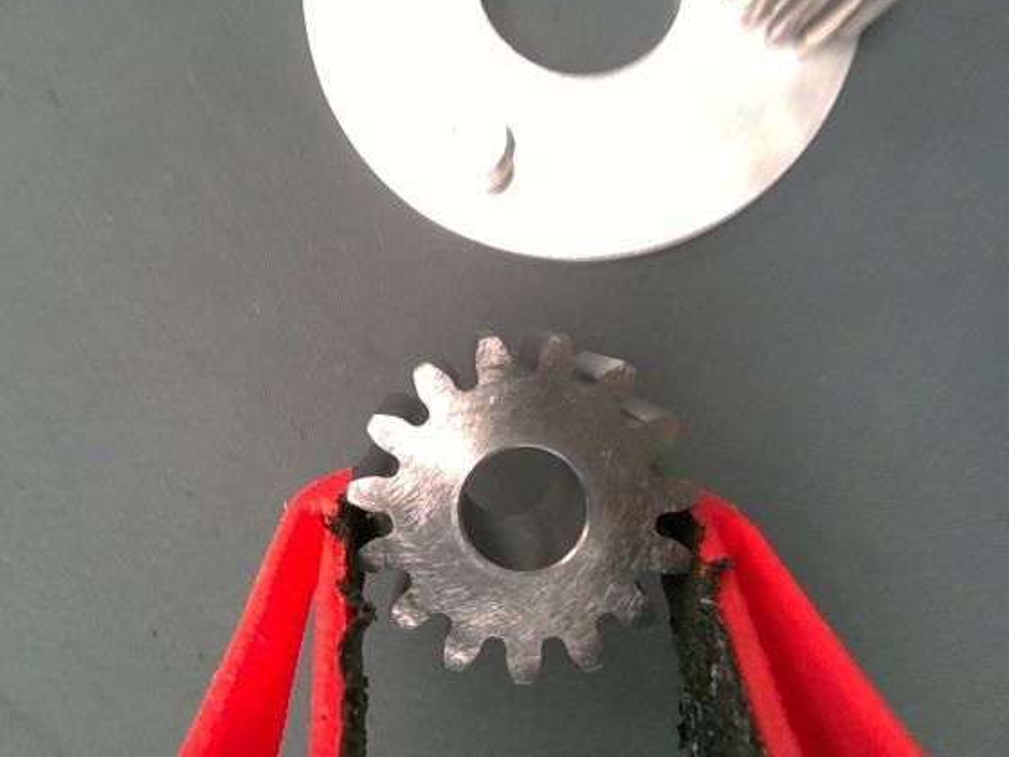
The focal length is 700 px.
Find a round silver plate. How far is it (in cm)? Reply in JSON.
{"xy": [534, 161], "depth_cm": 16.8}
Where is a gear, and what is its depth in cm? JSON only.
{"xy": [563, 404], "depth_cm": 8.0}
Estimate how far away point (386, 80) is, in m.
0.169
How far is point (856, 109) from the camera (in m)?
0.171
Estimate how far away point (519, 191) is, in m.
0.168
